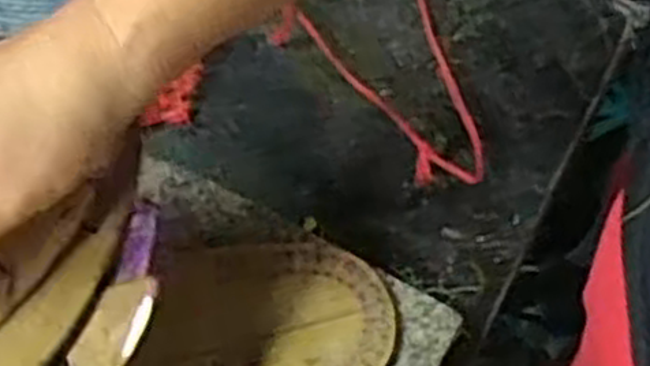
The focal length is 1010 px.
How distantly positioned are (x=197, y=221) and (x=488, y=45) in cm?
17.2

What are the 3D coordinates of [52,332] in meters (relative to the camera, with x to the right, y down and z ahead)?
(-0.100, 0.055, 0.372)

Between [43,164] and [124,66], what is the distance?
0.136 ft

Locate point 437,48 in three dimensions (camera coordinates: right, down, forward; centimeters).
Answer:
(5.7, -6.8, 51.0)

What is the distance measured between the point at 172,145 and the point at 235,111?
36 mm

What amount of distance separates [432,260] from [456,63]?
10.3 centimetres

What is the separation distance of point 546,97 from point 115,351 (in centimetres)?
24.9

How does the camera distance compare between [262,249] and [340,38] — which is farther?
[340,38]

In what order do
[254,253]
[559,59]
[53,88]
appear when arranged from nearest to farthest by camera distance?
[53,88]
[254,253]
[559,59]

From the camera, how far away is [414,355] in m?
0.438

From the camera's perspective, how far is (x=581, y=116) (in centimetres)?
49.5

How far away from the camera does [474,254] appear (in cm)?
47.3

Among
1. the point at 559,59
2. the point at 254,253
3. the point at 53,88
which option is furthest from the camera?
the point at 559,59

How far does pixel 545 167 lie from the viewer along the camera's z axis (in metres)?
0.486

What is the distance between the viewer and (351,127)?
0.497 m

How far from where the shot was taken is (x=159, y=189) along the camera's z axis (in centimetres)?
46.6

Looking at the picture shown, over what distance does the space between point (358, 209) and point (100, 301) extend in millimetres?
145

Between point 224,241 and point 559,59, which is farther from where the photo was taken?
point 559,59

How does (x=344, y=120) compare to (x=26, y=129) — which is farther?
(x=344, y=120)

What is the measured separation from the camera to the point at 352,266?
45.1cm

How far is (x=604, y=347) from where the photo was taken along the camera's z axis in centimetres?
44.6

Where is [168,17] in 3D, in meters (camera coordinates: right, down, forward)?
(-0.050, -0.053, 0.329)

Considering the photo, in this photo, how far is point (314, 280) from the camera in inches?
17.65
